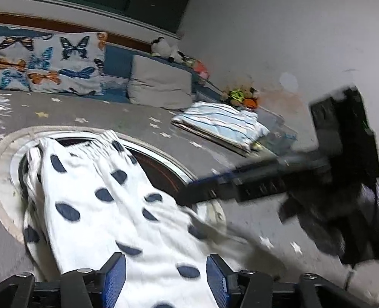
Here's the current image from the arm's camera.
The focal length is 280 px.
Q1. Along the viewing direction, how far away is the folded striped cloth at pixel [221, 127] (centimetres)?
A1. Around 68.3 cm.

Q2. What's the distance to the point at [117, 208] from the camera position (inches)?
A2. Around 9.3 in.

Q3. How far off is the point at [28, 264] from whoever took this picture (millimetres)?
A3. Around 177 mm.

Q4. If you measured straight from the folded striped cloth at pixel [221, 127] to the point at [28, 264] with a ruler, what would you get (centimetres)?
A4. Around 56.3 cm.

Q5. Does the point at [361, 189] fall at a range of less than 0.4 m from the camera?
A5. Yep.

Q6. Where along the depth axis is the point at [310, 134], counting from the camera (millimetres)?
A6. Around 1932 mm.

